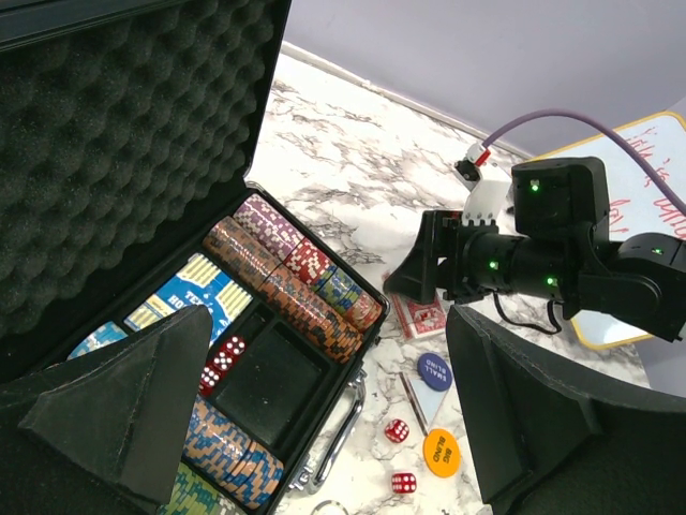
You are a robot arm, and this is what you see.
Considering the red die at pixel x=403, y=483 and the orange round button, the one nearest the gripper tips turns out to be the red die.
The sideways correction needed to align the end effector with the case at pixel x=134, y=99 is 11.8cm to the left.
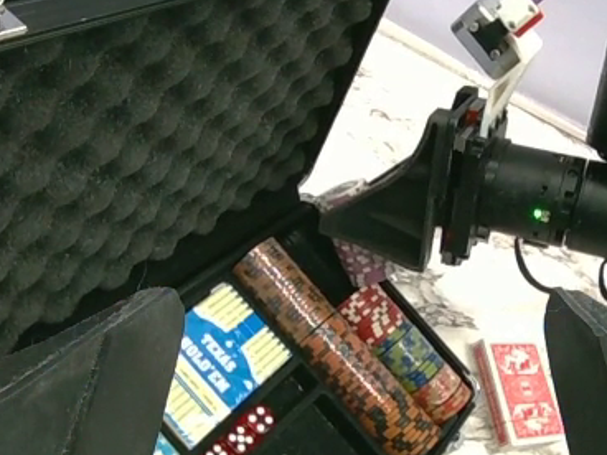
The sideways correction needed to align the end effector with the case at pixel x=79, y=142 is 12.2cm to the left.
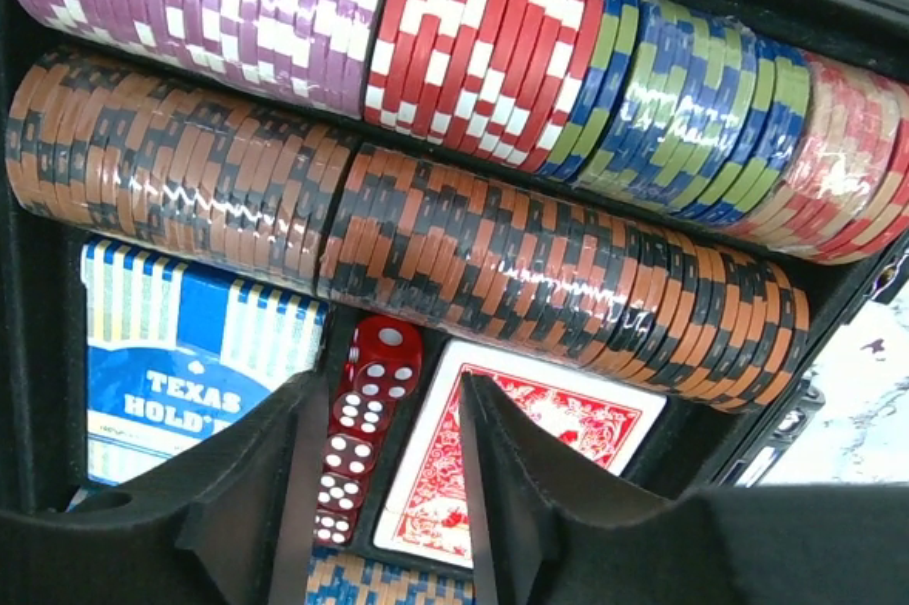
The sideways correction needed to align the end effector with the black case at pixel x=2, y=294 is 10.0cm to the left.
